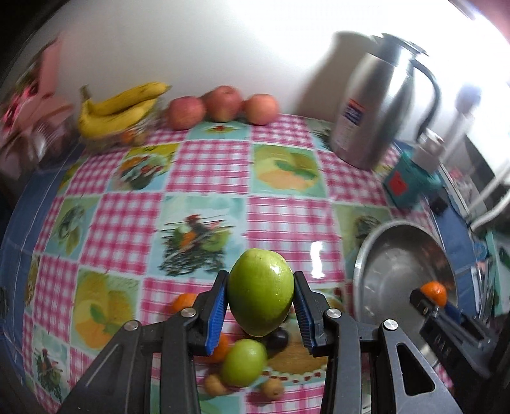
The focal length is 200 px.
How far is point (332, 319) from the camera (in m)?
0.068
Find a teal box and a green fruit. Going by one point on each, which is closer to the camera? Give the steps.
Teal box: at (408, 183), depth: about 24.6 cm
Green fruit: at (260, 291), depth: about 8.9 cm
Compare the depths: 8.9 < 24.6
Answer: green fruit
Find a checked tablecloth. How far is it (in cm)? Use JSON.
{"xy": [210, 166], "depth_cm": 28.3}
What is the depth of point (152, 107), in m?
0.296
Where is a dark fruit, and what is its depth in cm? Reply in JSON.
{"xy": [277, 339], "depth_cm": 16.0}
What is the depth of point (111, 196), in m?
0.244
